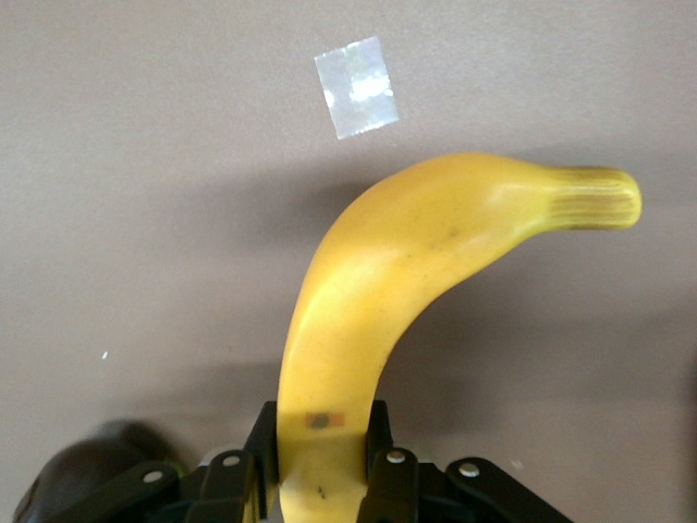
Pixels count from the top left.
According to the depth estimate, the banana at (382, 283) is 116mm from the camera.
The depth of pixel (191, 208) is 172mm.
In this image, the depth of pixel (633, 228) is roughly 156mm.
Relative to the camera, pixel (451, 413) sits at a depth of 187mm.
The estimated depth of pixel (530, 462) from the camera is 190mm.
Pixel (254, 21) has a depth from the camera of 149mm.
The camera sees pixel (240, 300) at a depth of 181mm.
